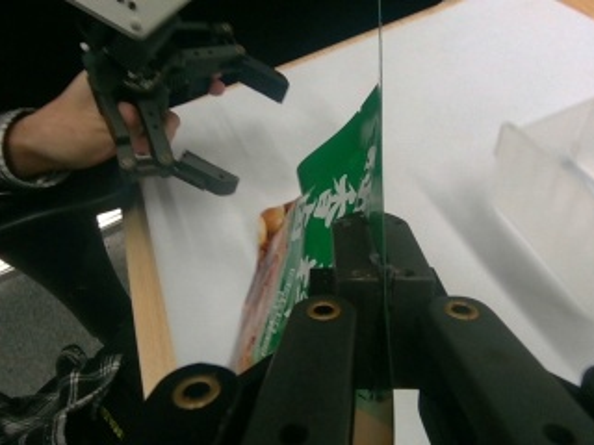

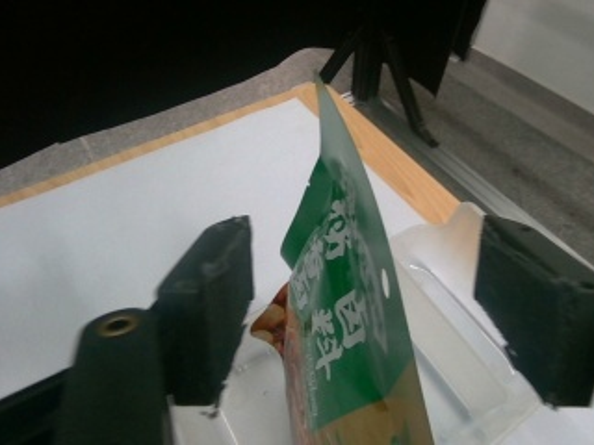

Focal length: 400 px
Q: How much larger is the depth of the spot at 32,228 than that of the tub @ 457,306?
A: 8.2 cm
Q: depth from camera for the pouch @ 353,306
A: 13.7 cm
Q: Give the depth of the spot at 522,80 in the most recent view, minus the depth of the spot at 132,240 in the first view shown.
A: 119.8 cm
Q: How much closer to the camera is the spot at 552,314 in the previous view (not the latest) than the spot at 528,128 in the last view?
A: 122.2 cm
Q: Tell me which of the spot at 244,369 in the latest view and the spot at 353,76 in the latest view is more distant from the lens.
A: the spot at 353,76 in the latest view
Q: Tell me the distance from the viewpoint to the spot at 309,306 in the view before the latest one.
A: 7.3 cm
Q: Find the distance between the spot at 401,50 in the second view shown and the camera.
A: 138.5 cm
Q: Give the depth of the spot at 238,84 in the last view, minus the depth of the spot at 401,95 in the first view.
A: 122.5 cm
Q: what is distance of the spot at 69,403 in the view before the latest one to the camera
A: 37.8 cm
